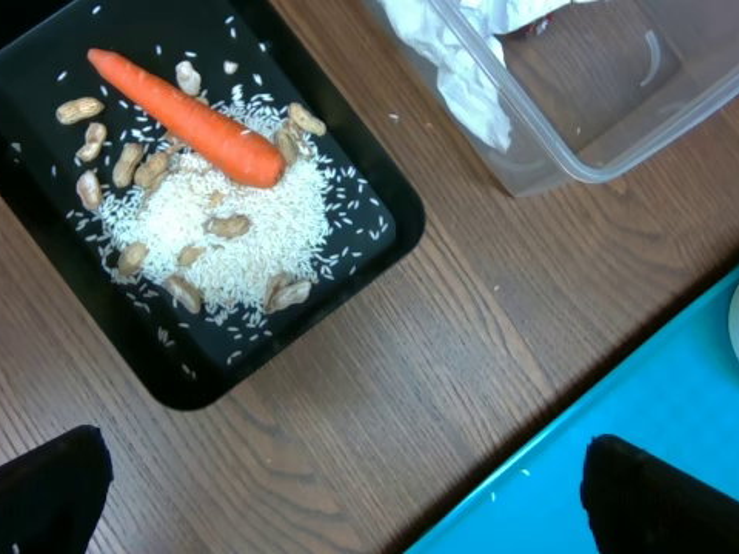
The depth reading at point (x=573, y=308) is 338mm.
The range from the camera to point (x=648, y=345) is 329mm.
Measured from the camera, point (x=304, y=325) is 312mm away.
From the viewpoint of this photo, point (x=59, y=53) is 306mm away.
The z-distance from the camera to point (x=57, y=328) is 300mm.
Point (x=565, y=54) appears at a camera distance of 347mm.
